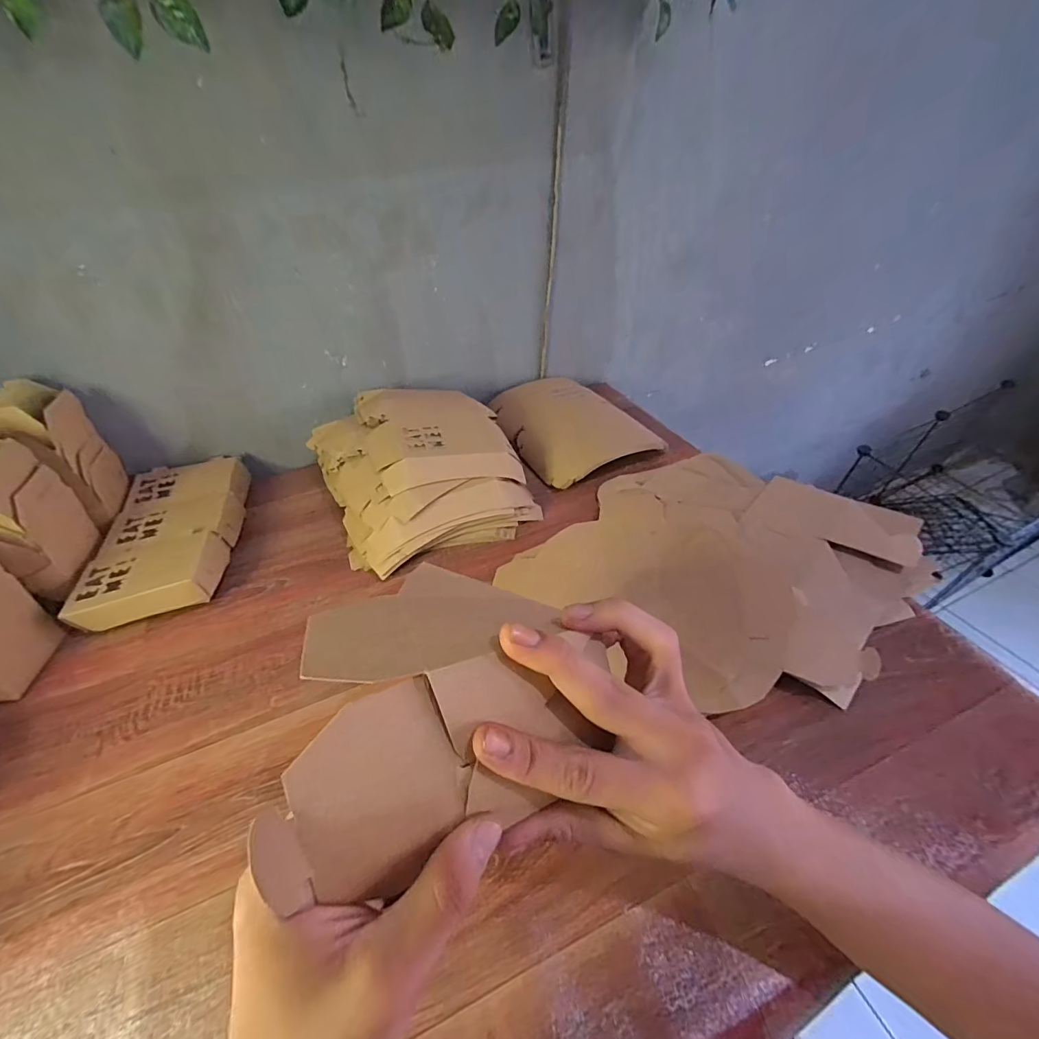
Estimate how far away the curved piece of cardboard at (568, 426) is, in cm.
77.2
